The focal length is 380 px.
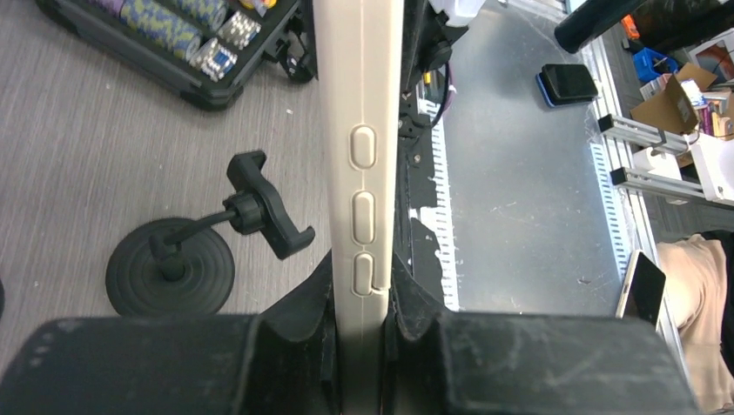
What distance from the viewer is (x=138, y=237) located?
356mm

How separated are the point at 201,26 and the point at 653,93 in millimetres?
3077

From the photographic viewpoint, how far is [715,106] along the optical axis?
7.252 ft

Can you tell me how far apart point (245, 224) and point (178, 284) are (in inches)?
6.67

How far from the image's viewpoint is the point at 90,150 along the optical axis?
0.373 m

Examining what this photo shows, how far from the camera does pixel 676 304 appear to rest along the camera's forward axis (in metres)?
0.729

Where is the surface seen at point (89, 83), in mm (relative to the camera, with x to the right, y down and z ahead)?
(-292, -131, 391)

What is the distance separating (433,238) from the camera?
1.655 ft

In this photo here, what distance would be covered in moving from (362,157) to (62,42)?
0.488m

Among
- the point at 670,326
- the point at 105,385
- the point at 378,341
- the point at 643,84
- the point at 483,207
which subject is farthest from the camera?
the point at 643,84

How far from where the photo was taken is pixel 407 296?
0.303ft

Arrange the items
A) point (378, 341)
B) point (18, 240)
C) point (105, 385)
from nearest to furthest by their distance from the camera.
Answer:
point (105, 385) → point (378, 341) → point (18, 240)

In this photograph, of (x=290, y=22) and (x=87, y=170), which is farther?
(x=290, y=22)

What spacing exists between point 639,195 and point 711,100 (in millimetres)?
2219

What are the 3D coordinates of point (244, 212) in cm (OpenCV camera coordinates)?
(-7.7, 0.3, 23.7)

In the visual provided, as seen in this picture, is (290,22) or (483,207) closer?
(290,22)

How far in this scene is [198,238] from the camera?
376 millimetres

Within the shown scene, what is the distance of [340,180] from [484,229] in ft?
1.683

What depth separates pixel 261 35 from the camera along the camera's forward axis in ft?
1.419

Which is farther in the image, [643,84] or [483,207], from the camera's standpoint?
[643,84]

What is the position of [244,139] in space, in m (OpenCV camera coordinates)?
(-0.144, -0.080, 0.442)

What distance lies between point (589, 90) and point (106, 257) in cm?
83.3

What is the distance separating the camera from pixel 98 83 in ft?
1.296
